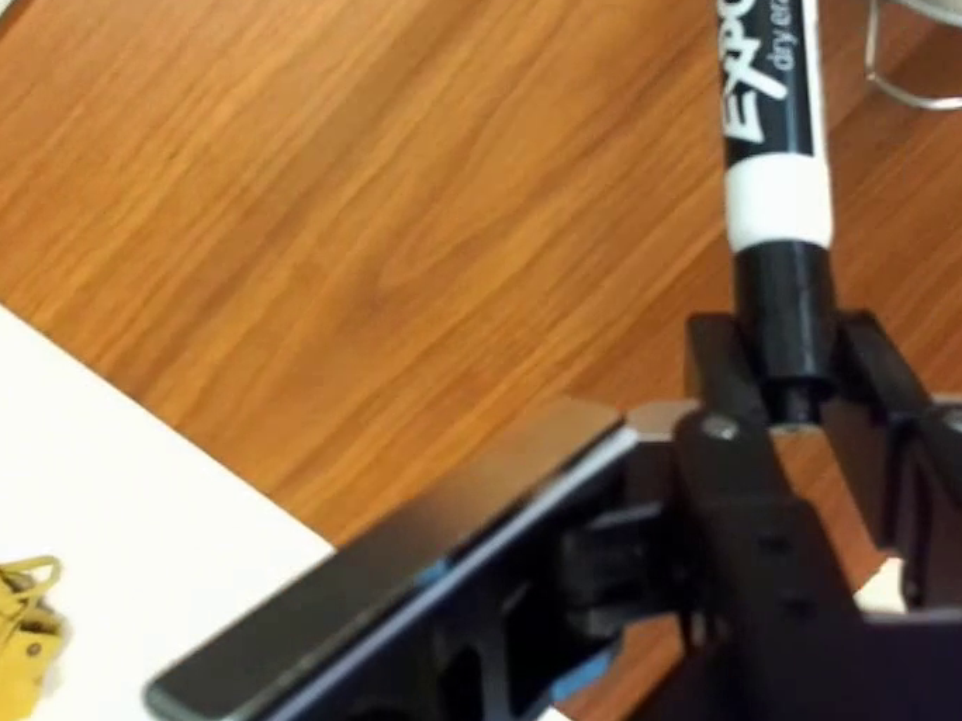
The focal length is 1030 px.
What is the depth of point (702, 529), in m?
0.106
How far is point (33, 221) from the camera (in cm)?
30.4
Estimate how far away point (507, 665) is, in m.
0.097
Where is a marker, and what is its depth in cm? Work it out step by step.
Location: (775, 145)
Opposite edges: (721, 102), (822, 96)
Size in the image = √((822 − 721)² + (102 − 96)²) = 101 px
Actual size ≈ 1.7 cm
Depth = focal length × actual size ÷ size in the image = 1030 × 1.7 ÷ 101 = 17.3 cm
